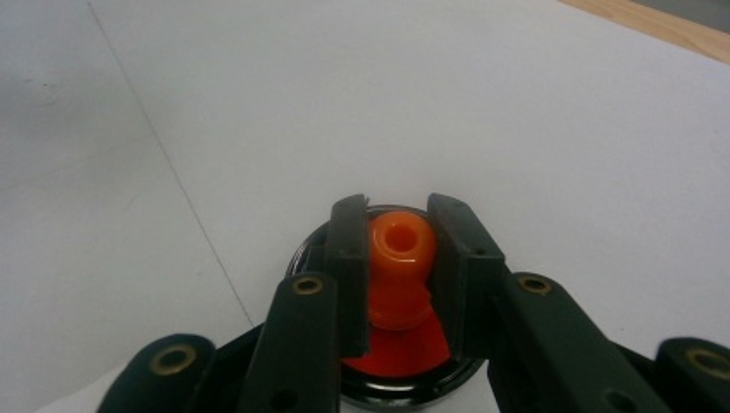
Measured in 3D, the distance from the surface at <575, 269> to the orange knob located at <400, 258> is 8 cm.
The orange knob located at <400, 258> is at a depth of 9 cm.
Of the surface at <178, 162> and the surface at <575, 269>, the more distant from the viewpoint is the surface at <178, 162>.
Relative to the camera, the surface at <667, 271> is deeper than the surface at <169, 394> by 8 cm.
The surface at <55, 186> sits 17 cm from the camera.
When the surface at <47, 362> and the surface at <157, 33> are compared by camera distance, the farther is the surface at <157, 33>.
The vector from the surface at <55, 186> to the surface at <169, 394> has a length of 17 cm.
